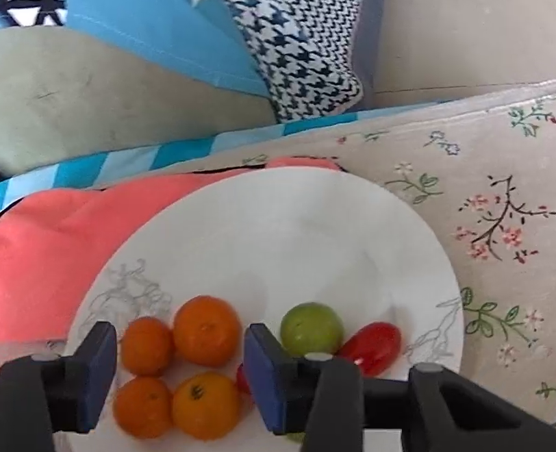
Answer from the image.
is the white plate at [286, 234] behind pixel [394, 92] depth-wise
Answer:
No
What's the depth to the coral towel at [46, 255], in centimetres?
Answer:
31.5 cm
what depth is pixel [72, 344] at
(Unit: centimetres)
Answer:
26.2 cm
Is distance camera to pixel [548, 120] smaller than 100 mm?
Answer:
No
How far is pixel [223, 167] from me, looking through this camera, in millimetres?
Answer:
351 mm
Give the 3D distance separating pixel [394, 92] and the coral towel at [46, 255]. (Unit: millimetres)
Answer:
692 mm
